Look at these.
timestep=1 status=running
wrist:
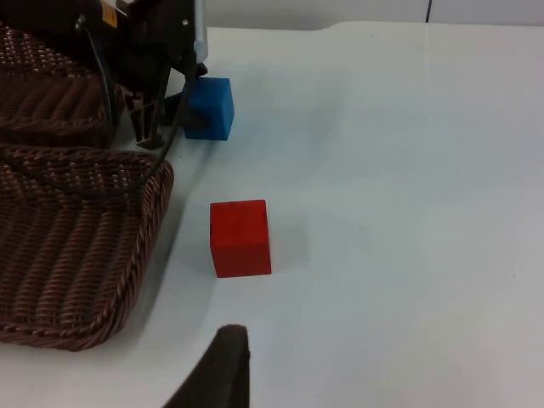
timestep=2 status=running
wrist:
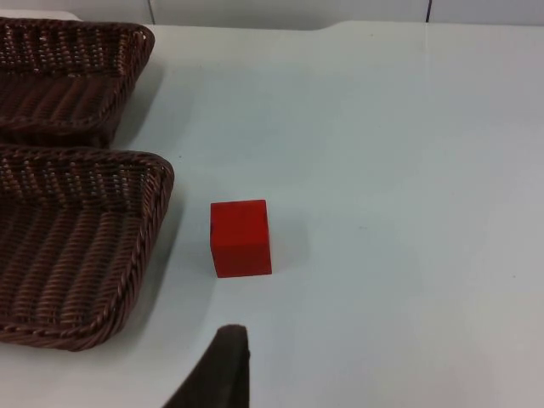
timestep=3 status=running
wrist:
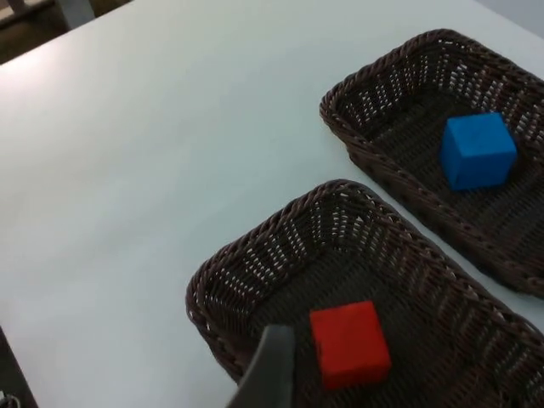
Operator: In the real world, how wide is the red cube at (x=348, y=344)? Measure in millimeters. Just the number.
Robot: 51
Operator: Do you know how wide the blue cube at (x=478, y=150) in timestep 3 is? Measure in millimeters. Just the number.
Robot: 74
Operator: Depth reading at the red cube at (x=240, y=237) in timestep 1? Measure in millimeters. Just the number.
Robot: 433
